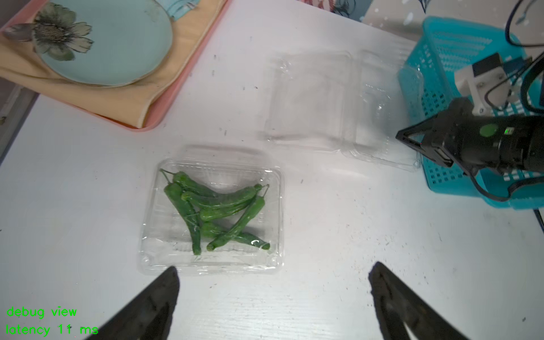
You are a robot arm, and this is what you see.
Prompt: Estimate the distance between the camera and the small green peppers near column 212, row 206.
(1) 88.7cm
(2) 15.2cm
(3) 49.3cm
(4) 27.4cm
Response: (4)

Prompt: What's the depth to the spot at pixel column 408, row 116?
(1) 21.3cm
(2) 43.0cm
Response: (2)

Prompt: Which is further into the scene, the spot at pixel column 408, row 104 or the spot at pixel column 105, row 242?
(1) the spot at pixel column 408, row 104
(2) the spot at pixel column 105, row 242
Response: (1)

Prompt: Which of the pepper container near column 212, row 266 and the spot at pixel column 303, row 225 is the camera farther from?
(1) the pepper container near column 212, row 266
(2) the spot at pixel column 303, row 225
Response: (2)

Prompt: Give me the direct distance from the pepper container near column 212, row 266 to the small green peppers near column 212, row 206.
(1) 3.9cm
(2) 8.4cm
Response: (2)

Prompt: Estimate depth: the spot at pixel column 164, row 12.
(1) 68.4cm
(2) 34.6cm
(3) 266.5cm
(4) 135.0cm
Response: (2)

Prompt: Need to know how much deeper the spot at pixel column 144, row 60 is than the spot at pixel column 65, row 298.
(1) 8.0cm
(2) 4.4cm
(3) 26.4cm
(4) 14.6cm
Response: (1)

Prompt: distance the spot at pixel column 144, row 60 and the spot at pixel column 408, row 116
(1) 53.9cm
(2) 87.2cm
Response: (1)

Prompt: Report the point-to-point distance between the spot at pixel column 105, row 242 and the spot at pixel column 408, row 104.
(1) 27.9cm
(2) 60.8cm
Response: (2)

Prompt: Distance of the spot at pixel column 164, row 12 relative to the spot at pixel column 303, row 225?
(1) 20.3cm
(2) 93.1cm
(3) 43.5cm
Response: (3)

